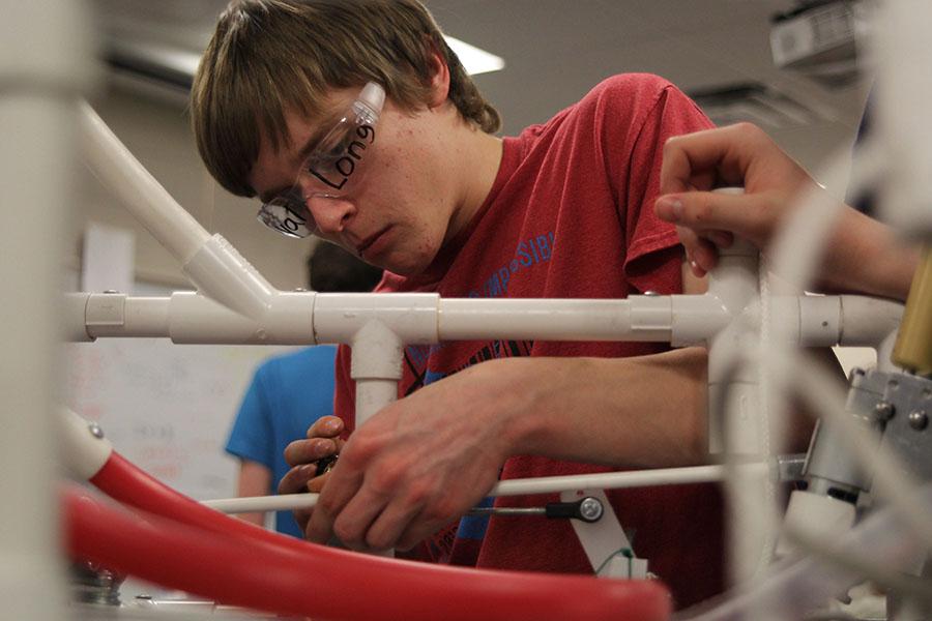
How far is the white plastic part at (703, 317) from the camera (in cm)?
74.8
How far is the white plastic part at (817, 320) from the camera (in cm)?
72.4
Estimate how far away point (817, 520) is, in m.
0.480
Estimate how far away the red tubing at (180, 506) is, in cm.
56.8
